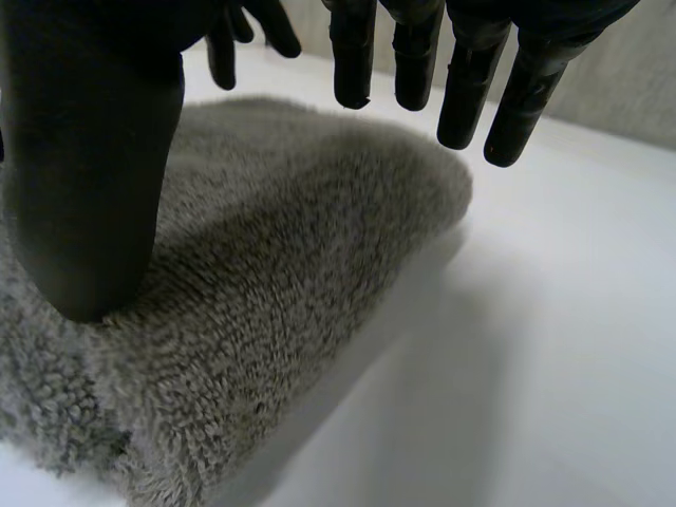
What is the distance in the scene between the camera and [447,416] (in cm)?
20.1

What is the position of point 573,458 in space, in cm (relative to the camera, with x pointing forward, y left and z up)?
(18.7, -10.8, -9.5)

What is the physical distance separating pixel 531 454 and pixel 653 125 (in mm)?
530

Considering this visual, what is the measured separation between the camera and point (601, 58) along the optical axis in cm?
55.3

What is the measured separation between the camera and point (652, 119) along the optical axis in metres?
0.528

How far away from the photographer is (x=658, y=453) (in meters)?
0.192

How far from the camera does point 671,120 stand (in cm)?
51.4

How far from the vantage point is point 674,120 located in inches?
20.16

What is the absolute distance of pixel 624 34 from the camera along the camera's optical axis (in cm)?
53.0

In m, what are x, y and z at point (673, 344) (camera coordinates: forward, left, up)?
(0.249, -0.205, -0.057)

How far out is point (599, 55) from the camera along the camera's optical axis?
1.819 feet

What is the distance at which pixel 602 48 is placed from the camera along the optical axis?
1.804 feet

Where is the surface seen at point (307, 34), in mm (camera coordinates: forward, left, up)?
(791, 51, 412)
